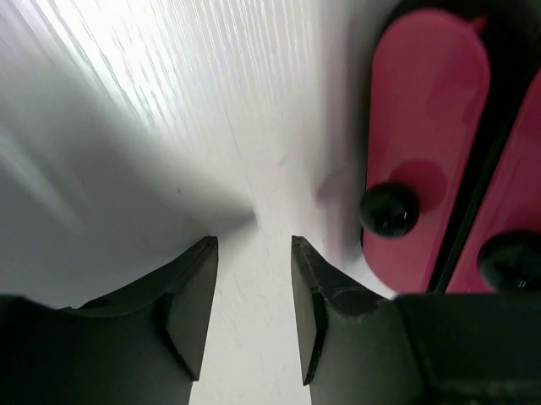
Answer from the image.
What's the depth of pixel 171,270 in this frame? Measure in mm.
100 mm
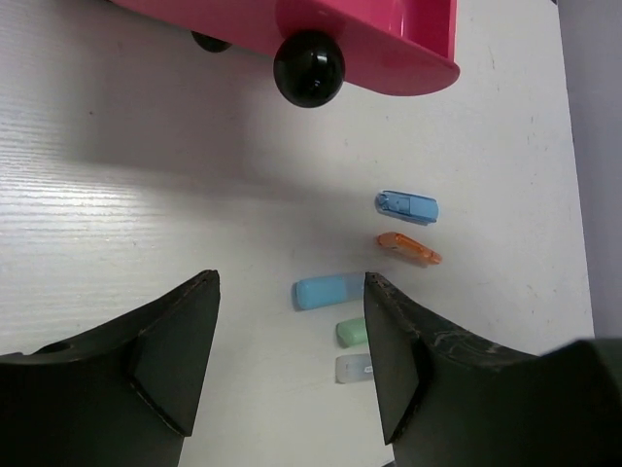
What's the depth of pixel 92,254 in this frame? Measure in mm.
232 mm
